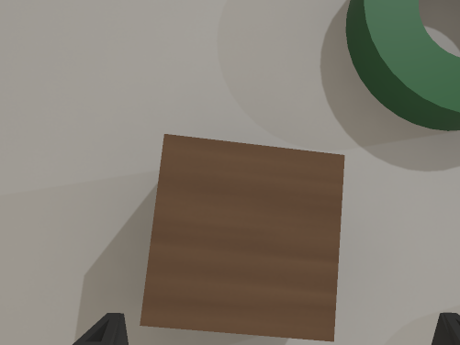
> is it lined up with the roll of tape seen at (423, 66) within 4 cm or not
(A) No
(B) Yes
A
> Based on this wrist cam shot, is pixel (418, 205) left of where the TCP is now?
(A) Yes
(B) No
B
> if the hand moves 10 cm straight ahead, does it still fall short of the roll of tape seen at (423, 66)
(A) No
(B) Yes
A
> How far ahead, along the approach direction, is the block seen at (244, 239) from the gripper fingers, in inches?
0.5 in
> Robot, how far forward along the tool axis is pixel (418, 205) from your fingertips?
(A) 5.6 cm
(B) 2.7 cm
A
